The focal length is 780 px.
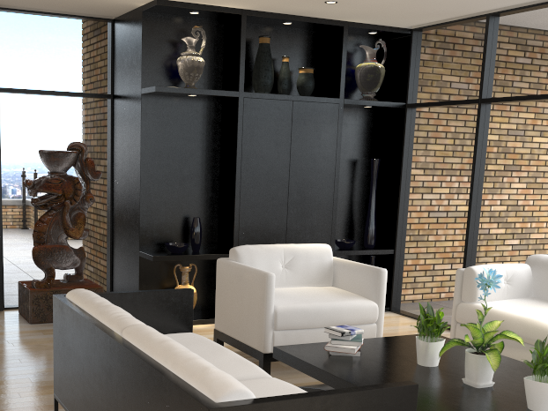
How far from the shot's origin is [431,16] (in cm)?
712

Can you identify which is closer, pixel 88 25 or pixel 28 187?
pixel 28 187

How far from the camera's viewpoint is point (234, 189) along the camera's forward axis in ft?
23.0

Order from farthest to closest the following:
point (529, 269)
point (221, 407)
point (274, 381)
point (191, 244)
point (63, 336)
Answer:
point (191, 244) > point (529, 269) > point (63, 336) > point (274, 381) > point (221, 407)

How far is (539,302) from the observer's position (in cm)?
575

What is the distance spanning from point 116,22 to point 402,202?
324 cm

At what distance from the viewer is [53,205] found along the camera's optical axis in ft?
22.5

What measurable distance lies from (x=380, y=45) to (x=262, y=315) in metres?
3.80

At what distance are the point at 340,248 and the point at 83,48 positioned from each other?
3.12 meters

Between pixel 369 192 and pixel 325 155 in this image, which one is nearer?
pixel 325 155

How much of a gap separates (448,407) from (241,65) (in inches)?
159

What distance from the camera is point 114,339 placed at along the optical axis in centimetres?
315

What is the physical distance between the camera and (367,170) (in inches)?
319

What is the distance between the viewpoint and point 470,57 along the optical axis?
7184mm

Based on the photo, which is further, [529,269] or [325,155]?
[325,155]

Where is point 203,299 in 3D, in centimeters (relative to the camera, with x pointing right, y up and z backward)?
(-67, -89, -731)

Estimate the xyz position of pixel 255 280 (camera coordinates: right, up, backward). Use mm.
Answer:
(-129, -516, -5337)

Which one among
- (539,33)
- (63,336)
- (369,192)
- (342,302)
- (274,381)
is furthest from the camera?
(369,192)

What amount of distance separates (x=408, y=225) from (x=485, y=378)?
12.5 ft

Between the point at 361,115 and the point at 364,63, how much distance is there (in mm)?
526

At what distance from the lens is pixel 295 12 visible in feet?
23.2

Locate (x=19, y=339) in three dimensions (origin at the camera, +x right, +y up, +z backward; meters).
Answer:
(-2.05, -1.07, -6.07)

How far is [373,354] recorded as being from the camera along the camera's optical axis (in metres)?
4.70
